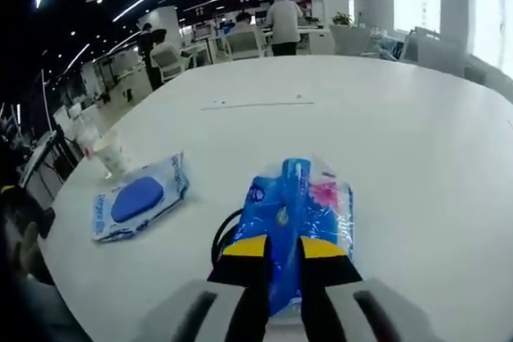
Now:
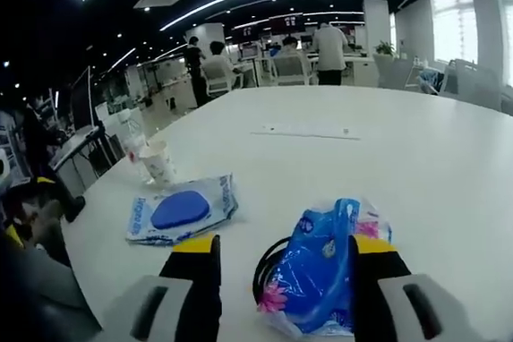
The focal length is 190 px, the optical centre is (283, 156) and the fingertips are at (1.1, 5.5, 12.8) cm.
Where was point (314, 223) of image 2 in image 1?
[265, 190]
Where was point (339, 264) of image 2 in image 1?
[294, 234]
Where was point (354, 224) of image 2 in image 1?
[306, 188]
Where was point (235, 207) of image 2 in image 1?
[186, 185]
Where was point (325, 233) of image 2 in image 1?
[277, 199]
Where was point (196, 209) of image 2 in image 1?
[151, 194]
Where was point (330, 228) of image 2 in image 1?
[282, 194]
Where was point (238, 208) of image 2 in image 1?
[189, 186]
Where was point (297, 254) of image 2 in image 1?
[251, 226]
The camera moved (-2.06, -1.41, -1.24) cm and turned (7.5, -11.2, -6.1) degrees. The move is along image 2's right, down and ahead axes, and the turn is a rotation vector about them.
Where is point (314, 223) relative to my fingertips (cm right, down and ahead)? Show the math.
Match in image 1: (265, 190)
Lens distortion: too large to triangulate
Depth by eye ≈ 19.3 cm
Right of the camera ≈ 3.3 cm
Down from the camera ≈ 7.2 cm
Offset = (right, down, depth) − fingertips = (3.3, 7.2, 19.3) − (1.1, 5.5, 12.8) = (2.2, 1.7, 6.5) cm
Between the fingers? no
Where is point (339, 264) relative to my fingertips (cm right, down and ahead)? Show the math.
Match in image 1: (294, 234)
Lens distortion: too large to triangulate
Depth by eye ≈ 13.8 cm
Right of the camera ≈ 4.8 cm
Down from the camera ≈ 9.3 cm
Offset = (right, down, depth) − fingertips = (4.8, 9.3, 13.8) − (1.1, 5.5, 12.8) = (3.7, 3.8, 1.0) cm
Between the fingers? no
